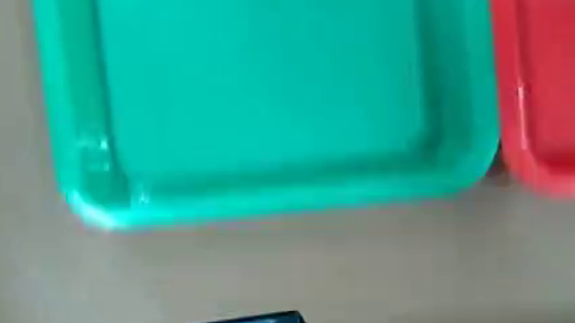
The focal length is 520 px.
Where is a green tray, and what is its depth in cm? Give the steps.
Position in the image: (264, 28)
Edges: (37, 40), (486, 3)
Span in pixels = √((486 - 37)² + (40 - 3)²) = 451 px
Real span ≈ 26.5 cm
Depth = focal length × real span / span in pixels = 520 × 26.5 / 451 = 30.6 cm
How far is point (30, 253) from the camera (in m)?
0.351
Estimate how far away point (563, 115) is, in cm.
32.3
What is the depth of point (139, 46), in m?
0.336
